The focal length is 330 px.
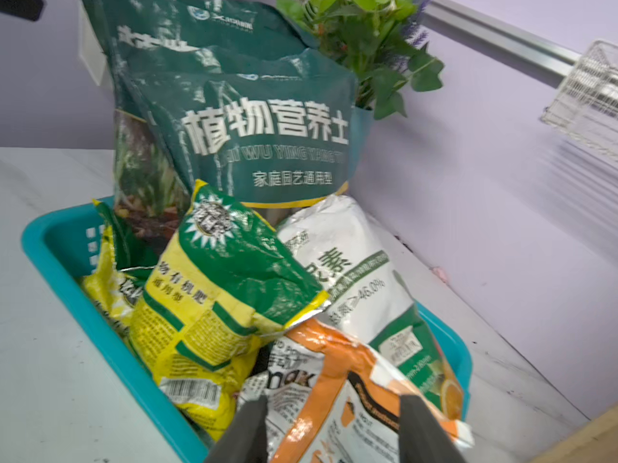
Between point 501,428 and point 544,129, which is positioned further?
point 544,129

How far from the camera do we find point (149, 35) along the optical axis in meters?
0.29

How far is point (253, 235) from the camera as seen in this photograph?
19.8cm

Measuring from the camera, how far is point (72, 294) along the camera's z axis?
23.3 cm

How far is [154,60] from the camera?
259 mm

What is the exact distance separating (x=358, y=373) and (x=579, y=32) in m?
0.54

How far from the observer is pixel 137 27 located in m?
0.28

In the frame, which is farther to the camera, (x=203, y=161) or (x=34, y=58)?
(x=34, y=58)

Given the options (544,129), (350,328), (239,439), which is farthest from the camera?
(544,129)

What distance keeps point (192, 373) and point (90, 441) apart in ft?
0.45

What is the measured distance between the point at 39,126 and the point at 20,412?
1.383ft

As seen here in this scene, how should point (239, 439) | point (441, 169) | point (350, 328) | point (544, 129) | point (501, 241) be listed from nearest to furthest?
point (239, 439), point (350, 328), point (544, 129), point (501, 241), point (441, 169)

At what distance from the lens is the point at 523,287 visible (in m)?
0.51

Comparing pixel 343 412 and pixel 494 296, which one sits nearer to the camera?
pixel 343 412

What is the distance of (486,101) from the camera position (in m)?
0.52

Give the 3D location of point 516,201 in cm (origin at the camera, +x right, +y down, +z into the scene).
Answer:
(33.8, -4.6, 50.5)

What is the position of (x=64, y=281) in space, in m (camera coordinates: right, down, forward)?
(-0.169, 0.032, 0.239)

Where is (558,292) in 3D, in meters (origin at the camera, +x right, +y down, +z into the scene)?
(0.386, 0.088, 0.475)

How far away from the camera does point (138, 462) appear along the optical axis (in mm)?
264

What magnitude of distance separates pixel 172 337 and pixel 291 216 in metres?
0.12

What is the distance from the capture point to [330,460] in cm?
19.4

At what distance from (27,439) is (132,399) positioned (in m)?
0.07

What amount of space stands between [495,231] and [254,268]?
0.49m
